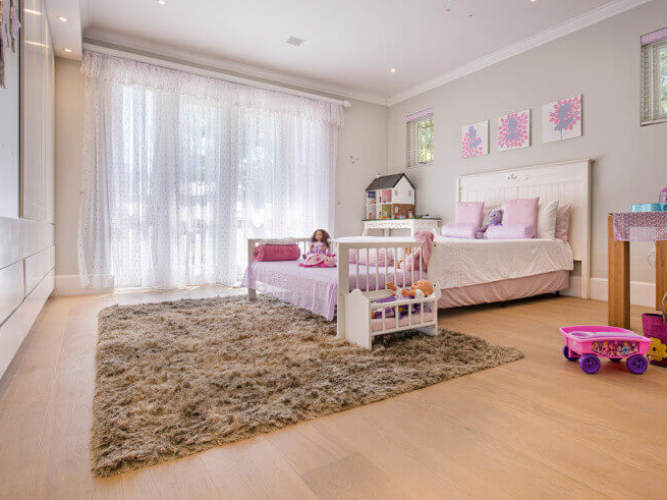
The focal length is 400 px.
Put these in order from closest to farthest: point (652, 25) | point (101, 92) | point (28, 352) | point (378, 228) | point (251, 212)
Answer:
1. point (28, 352)
2. point (652, 25)
3. point (101, 92)
4. point (251, 212)
5. point (378, 228)

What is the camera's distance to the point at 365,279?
2.57 m

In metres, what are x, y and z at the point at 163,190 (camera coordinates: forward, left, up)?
(4.42, 1.82, 0.64)

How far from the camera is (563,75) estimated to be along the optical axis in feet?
12.5

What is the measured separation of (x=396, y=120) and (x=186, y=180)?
10.4ft

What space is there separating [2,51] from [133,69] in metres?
2.90

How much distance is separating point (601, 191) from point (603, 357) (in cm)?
231

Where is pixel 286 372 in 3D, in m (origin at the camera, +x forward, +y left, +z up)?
(1.84, 0.21, -0.56)

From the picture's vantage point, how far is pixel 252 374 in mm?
1814

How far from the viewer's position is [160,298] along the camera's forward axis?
392 cm

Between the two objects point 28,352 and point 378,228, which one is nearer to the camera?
point 28,352

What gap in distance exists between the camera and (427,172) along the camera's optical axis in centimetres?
546

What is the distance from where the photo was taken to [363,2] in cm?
346

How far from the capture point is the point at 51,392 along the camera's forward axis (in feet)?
5.75

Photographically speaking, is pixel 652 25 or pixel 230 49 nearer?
pixel 652 25

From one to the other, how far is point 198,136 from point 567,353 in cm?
422

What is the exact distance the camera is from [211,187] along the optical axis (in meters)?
4.69

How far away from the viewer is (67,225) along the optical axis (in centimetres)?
417

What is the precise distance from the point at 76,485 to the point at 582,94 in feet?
14.9

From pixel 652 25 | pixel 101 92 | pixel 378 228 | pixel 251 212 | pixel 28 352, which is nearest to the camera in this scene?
pixel 28 352

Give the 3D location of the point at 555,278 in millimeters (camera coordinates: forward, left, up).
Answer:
(3681, -2153, -276)

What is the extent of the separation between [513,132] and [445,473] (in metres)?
4.06

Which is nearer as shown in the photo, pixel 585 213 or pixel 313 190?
pixel 585 213
